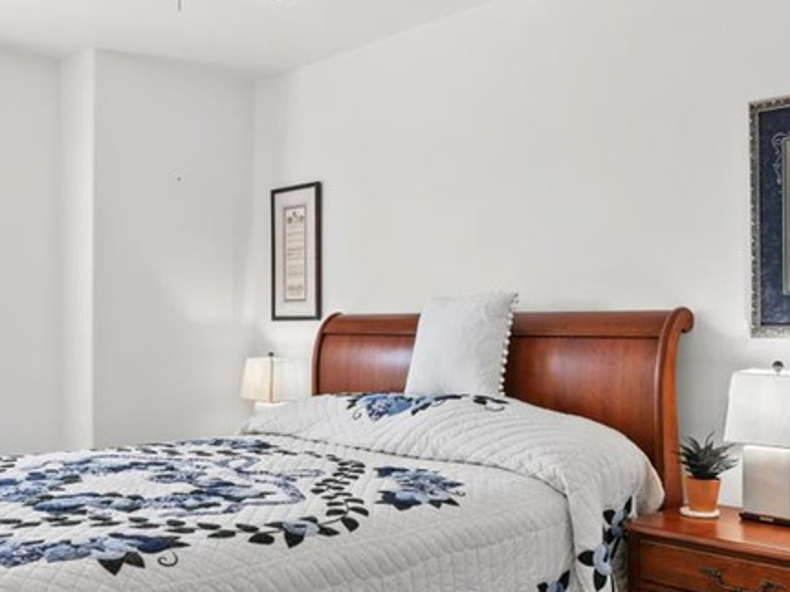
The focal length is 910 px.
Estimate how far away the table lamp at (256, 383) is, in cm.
441.8
